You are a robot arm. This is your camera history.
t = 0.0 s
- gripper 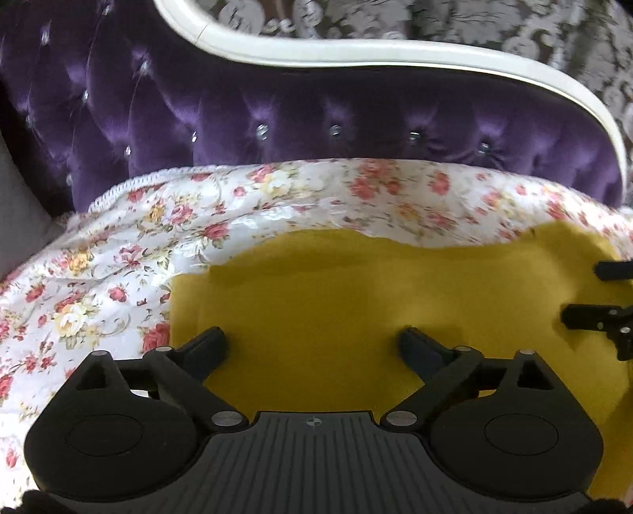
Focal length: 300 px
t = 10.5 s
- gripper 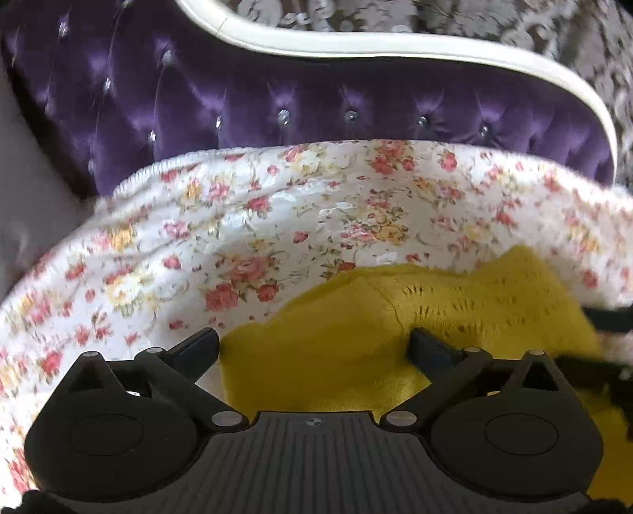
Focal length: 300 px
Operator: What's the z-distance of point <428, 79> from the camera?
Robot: 308 mm
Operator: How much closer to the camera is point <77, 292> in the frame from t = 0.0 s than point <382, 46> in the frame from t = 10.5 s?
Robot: 136 mm
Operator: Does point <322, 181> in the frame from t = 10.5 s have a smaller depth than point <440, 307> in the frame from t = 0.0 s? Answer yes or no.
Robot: No
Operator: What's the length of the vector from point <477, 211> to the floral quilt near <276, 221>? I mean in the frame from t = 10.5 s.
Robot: 190 mm
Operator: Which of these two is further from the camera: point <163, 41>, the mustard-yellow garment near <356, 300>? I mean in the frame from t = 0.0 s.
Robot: Point <163, 41>
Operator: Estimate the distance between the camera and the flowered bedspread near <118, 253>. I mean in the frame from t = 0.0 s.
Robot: 208 mm
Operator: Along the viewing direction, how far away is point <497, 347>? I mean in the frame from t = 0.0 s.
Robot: 128 mm
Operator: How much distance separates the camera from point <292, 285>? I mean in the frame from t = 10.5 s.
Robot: 188 mm
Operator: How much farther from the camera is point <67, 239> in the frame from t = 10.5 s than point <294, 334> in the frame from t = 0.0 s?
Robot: 95 mm
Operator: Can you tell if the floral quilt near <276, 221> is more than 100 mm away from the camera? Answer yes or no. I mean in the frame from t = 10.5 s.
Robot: Yes
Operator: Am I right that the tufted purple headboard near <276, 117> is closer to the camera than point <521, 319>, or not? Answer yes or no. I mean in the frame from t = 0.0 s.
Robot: No
